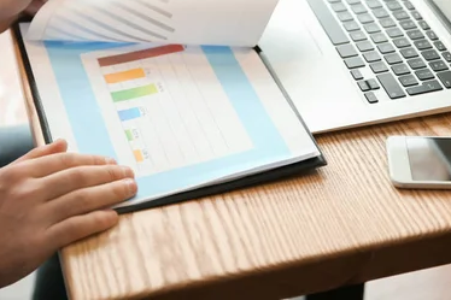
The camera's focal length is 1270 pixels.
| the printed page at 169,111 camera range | 115.3 centimeters |
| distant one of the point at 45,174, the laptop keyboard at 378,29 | the laptop keyboard at 378,29 |
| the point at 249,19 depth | 121.8 centimeters |
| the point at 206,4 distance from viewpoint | 122.2 centimeters |
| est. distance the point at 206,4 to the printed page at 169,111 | 12.6 centimeters |
